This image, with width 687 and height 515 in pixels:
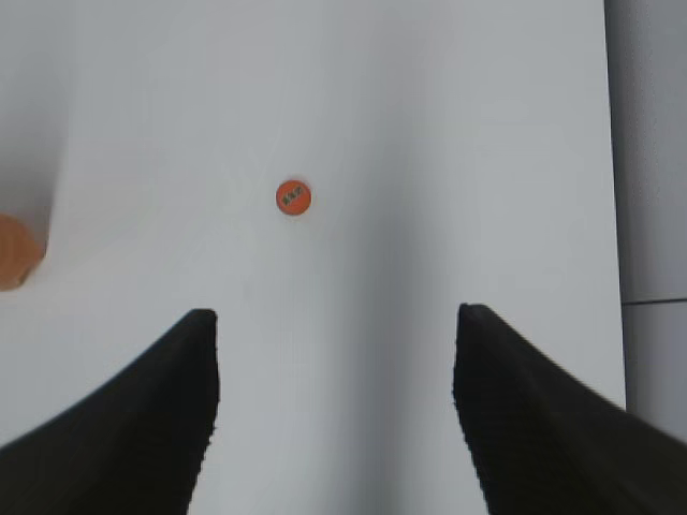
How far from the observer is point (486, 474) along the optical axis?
0.338 ft

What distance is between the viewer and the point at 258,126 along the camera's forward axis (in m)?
0.45

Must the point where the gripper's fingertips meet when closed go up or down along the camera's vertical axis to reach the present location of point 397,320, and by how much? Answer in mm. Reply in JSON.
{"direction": "down", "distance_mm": 43}

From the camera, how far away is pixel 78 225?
42.5 cm

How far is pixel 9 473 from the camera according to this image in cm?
6.3

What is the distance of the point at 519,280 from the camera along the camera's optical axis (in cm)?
44.7

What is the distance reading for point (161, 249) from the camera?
428mm

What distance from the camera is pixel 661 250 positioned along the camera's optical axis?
17.59 inches

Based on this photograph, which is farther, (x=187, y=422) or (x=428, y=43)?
(x=428, y=43)

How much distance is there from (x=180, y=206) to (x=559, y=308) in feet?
1.07

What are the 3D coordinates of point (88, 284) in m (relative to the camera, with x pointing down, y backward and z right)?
(0.038, -0.421, -0.204)

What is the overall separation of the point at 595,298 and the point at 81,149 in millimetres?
445

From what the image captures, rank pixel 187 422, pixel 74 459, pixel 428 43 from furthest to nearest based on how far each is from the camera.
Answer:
1. pixel 428 43
2. pixel 187 422
3. pixel 74 459

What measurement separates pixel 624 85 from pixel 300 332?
36.5cm

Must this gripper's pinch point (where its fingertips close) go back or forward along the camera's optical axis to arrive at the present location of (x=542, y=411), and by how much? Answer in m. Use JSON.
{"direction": "back", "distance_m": 0.043}

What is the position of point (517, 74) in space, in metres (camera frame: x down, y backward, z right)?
(-0.144, -0.467, 0.152)

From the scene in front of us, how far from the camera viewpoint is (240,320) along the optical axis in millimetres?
427

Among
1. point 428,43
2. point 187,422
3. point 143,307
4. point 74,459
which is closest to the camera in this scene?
point 74,459

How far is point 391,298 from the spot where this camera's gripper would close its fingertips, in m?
0.32

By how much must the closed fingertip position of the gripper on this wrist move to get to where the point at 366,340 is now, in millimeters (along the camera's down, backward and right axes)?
(59, -312, 18)

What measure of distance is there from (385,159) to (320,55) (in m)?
0.11

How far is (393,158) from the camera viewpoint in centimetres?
45.1

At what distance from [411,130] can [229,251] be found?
18.6 centimetres

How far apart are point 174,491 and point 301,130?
38.1cm

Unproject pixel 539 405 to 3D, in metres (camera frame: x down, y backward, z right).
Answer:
(0.025, -0.080, 0.029)

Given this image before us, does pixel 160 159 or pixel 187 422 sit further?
pixel 160 159
